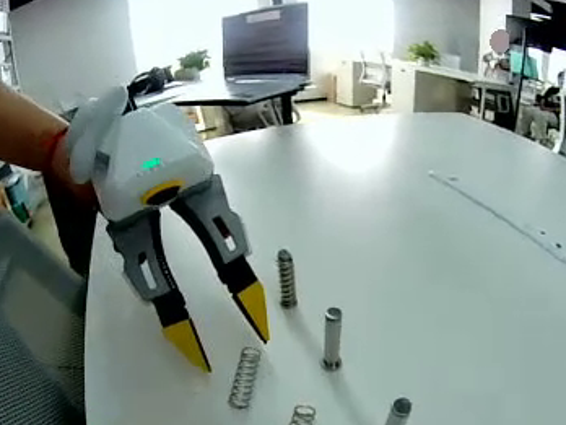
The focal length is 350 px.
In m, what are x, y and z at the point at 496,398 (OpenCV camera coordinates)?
(0.173, 0.137, 0.206)

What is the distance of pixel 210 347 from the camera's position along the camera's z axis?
0.278 metres

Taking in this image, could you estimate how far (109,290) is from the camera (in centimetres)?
35.8

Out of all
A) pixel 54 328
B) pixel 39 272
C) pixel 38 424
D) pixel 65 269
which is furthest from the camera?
pixel 65 269

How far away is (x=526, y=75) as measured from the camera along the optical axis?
3.045 metres

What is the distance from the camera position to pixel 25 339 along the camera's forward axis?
0.818 feet

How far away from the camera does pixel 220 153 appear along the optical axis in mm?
746

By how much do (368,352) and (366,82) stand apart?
15.371ft

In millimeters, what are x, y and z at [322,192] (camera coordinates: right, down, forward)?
(61, -31, 532)

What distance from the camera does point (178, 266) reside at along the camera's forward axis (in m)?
0.389

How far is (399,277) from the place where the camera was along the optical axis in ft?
1.136

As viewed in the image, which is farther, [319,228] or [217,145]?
[217,145]

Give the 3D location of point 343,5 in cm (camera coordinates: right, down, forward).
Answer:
(85.5, -307.9, 435.4)

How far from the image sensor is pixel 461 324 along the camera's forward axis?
28.0cm

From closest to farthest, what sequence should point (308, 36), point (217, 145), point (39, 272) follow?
point (39, 272), point (217, 145), point (308, 36)

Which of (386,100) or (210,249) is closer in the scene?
(210,249)

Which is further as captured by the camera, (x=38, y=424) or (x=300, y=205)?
(x=300, y=205)

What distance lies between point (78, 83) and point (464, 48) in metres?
5.887

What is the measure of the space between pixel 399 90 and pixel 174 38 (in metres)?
2.770

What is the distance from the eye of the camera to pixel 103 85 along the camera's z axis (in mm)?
3573

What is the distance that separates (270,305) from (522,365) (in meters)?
0.247

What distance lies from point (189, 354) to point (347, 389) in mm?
124

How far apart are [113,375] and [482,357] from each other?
12.89 inches
